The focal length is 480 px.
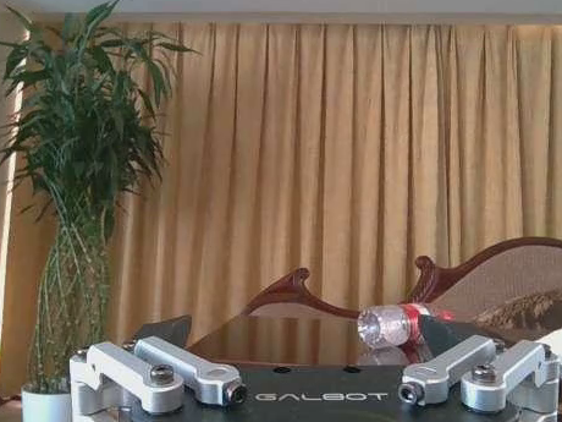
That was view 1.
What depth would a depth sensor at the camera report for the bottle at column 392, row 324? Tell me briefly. It's about 0.74 meters away.
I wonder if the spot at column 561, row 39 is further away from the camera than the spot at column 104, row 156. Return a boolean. true
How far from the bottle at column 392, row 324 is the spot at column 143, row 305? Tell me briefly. I get 2.28 meters.
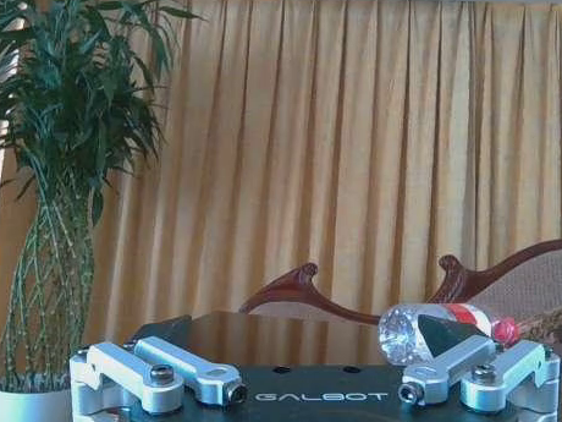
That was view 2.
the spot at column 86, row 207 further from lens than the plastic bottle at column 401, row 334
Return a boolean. true
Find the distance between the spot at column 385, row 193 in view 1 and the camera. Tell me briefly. Close to 2.72 meters.
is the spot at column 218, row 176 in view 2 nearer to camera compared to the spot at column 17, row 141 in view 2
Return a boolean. false
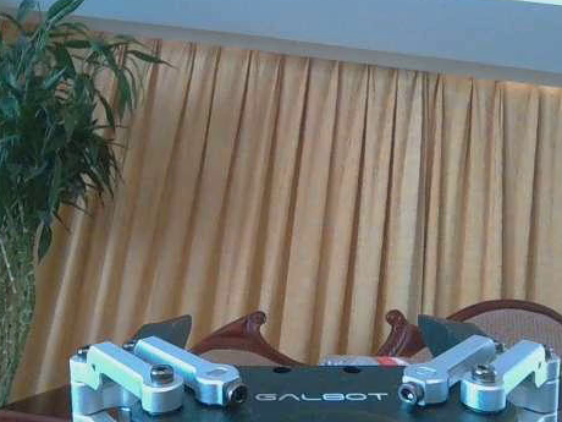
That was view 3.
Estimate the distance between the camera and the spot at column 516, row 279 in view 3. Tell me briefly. It's 2.50 meters away.
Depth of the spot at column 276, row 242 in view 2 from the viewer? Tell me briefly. 2.51 meters or so.
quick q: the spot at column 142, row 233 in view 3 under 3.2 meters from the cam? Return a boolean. true
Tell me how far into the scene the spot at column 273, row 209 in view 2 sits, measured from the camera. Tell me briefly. Around 2.53 meters.
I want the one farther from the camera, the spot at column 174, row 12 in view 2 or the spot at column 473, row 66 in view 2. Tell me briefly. Probably the spot at column 473, row 66 in view 2.
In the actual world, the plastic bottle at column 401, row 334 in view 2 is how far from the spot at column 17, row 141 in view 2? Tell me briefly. Approximately 1.91 meters.
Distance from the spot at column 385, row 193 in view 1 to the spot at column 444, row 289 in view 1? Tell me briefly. Around 0.74 meters.
